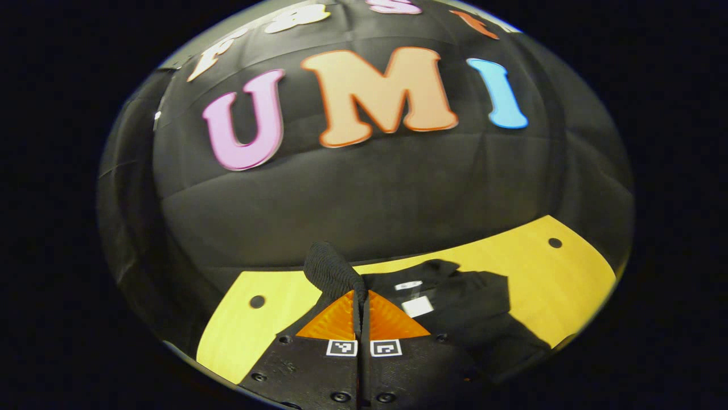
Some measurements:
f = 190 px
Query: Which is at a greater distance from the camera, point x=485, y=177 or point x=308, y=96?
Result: point x=485, y=177
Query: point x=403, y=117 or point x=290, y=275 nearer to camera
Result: point x=403, y=117
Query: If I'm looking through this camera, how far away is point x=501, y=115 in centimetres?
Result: ~29.6 cm
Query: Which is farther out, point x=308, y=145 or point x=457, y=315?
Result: point x=308, y=145
